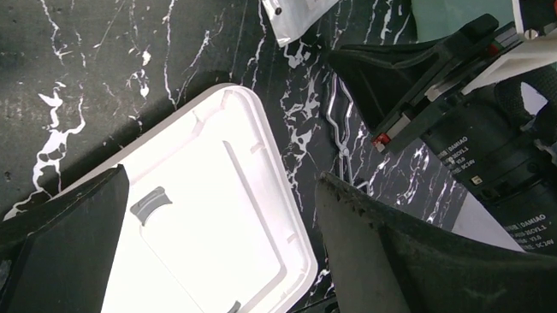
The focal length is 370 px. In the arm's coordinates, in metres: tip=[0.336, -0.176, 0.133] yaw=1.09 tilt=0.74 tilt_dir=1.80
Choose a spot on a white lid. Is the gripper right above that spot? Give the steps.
White lid: at (214, 265)
Where the gripper would land: (117, 97)
Error right in the image ≈ 0.070 m
Error up in the image ≈ -0.177 m
Image right, in the arm's axes = (cos(yaw), sin(yaw)) = (cos(1.09), sin(1.09)) = (0.462, 0.887)
Image up, in the arm's axes = (-sin(yaw), cos(yaw)) = (-0.887, 0.462)
Move = error right · image right + error up · image up = 0.070 · (0.462, 0.887) + (-0.177) · (-0.887, 0.462) = (0.189, -0.020) m
Target = tip + move = (0.336, -0.176) + (0.189, -0.020) = (0.525, -0.196) m
Length of the move = √(0.189² + (-0.020)²) = 0.190 m
Lined up (within 0.02 m)? 0.190 ≥ 0.02, so no
